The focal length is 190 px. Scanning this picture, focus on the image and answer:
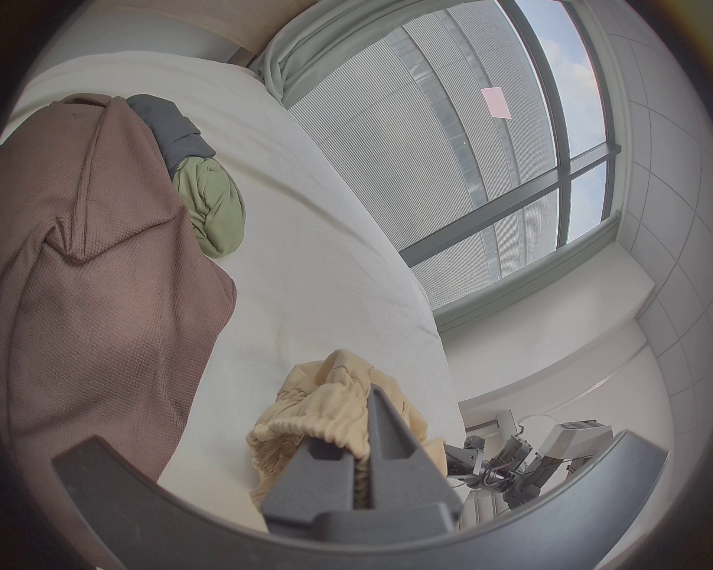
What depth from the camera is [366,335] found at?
40.6cm

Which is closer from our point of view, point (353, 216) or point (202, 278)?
point (202, 278)

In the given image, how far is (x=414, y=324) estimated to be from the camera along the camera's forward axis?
2.598 ft

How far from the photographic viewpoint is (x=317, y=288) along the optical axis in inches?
13.19

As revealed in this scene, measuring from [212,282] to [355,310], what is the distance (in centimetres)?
29.5

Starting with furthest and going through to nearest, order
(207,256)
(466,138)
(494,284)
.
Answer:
(494,284) → (466,138) → (207,256)

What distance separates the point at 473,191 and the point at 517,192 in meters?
0.385

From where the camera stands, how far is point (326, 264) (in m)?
0.401

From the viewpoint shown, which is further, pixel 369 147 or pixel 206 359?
pixel 369 147

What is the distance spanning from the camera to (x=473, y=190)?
3.856ft

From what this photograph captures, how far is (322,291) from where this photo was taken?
0.344m

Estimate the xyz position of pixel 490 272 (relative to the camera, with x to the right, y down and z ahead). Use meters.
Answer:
(1.292, -0.128, 1.618)

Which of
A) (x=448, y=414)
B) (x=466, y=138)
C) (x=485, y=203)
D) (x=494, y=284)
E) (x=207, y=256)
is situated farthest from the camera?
(x=494, y=284)

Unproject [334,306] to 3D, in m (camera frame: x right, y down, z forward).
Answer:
(-0.040, 0.039, 0.356)

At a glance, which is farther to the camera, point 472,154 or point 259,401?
point 472,154

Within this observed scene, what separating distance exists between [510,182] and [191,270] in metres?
1.819

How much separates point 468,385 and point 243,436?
2.070 metres

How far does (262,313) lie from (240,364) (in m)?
0.068

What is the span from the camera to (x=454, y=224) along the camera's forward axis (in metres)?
1.349

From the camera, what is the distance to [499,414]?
1.524 meters

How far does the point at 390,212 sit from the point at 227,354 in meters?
1.335

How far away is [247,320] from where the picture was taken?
19.6cm

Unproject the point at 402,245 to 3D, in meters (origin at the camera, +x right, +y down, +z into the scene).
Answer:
(0.369, -0.316, 1.496)
